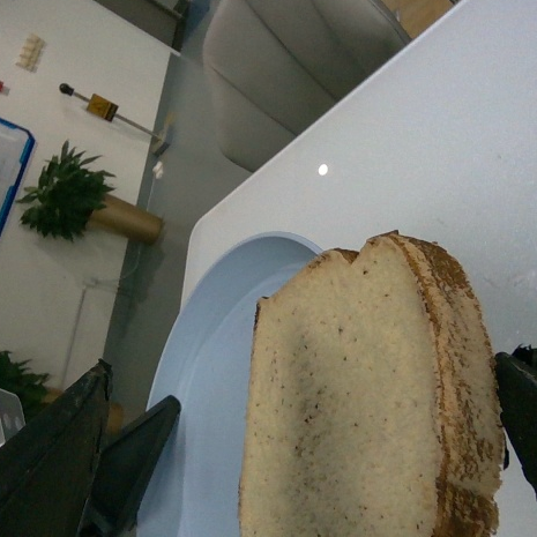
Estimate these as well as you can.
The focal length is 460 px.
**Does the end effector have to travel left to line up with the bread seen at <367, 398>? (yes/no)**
no

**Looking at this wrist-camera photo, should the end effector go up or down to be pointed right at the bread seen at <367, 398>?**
For pointing at the bread seen at <367, 398>, the required shift in the wrist image is down.

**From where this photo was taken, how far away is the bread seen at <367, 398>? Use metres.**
In camera coordinates, the bread seen at <367, 398> has a depth of 0.111 m.

